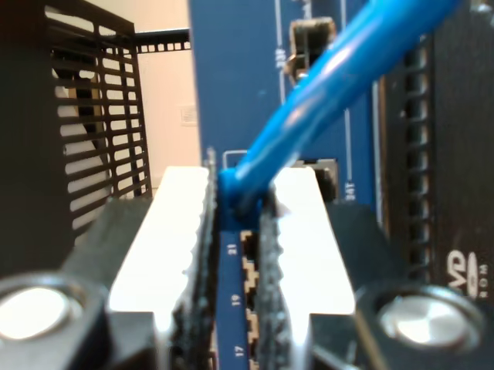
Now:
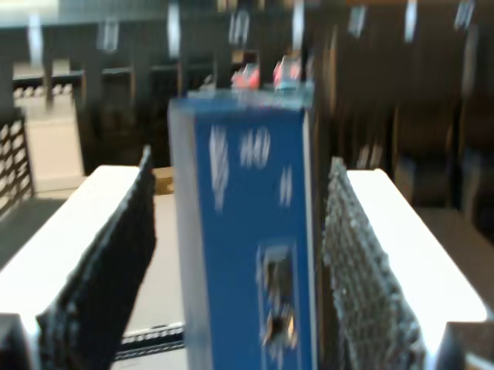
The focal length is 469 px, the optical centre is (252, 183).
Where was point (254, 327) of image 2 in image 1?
[265, 58]
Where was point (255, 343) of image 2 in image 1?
[267, 87]
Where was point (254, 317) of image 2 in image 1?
[265, 39]
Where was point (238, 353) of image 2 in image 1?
[237, 101]
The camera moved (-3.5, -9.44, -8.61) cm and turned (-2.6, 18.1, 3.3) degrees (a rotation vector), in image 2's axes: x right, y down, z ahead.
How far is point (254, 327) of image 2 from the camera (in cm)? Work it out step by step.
In image 1: (265, 58)
Lens distortion: small
Corrected for the turn = (265, 58) rotated by (2.6, -18.1, -3.3) degrees = (104, 32)
Parallax in y = 32 - 327 = -295 px
Pixels from centre = 32 - 183 = -151 px
Depth = (focal length * move down - pixels from centre * move ahead) / parallax = (469 * (-9.44) - (-151) * (-8.61)) / (-295) = (-4427.36 - 1300.11) / (-295) = -5727.47 / (-295) = 19.4 cm
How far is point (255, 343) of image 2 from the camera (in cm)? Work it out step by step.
In image 1: (267, 87)
Lens distortion: small
Corrected for the turn = (267, 87) rotated by (2.6, -18.1, -3.3) degrees = (108, 63)
Parallax in y = 63 - 343 = -280 px
Pixels from centre = 63 - 183 = -120 px
Depth = (focal length * move down - pixels from centre * move ahead) / parallax = (469 * (-9.44) - (-120) * (-8.61)) / (-280) = (-4427.36 - 1033.2) / (-280) = -5460.56 / (-280) = 19.5 cm
